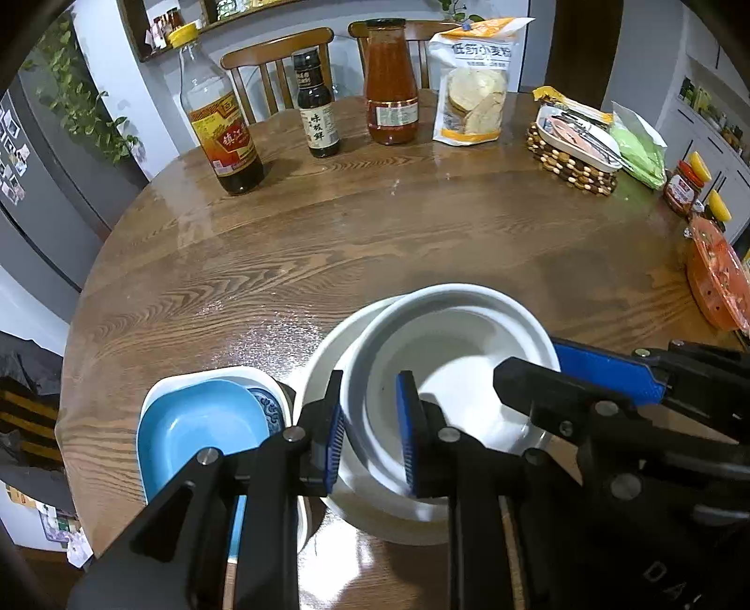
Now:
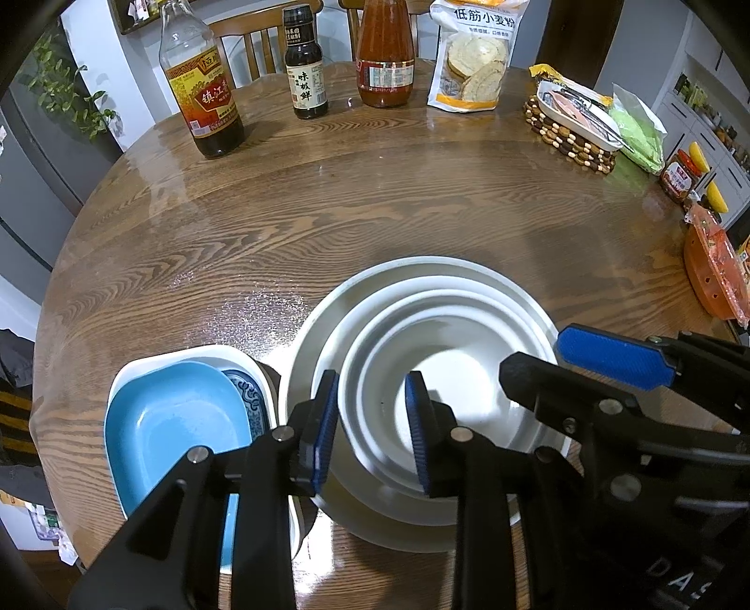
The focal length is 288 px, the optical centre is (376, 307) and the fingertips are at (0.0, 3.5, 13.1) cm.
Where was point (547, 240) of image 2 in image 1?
[547, 268]
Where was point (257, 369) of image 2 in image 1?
[278, 388]
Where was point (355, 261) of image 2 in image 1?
[363, 294]
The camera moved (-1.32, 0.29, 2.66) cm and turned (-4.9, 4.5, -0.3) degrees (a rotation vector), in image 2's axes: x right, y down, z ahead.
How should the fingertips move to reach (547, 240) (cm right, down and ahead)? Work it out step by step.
In image 1: (547, 268)
Lens distortion: too large to triangulate
Depth ≈ 22.6 cm
Right of the camera ≈ 15.7 cm
Down from the camera ≈ -6.1 cm
From the fingertips = (right, down, depth) - fingertips = (15.7, -6.1, 22.6) - (0.0, 3.5, 13.1) = (15.7, -9.6, 9.5) cm
Between the fingers? no
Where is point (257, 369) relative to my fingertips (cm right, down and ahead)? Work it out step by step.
In image 1: (278, 388)
Lens distortion: small
With the camera's turn undone = (278, 388) rotated by (4.9, -4.5, 0.3) degrees = (254, 363)
Shift in y = 363 - 369 = -6 px, too small to triangulate
Depth ≈ 15.1 cm
Right of the camera ≈ -6.8 cm
Down from the camera ≈ 3.5 cm
From the fingertips = (right, down, depth) - fingertips = (-6.8, 3.5, 15.1) - (0.0, 3.5, 13.1) = (-6.8, 0.0, 2.0) cm
Between the fingers? no
